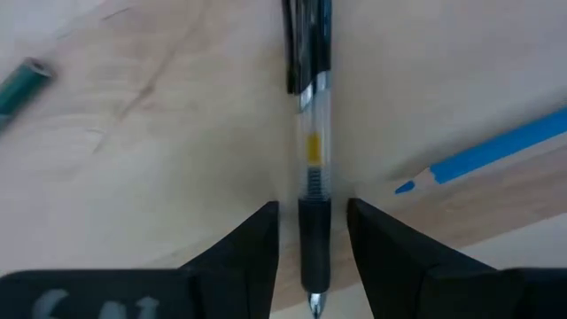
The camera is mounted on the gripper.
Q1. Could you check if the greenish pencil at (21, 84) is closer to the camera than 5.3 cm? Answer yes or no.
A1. No

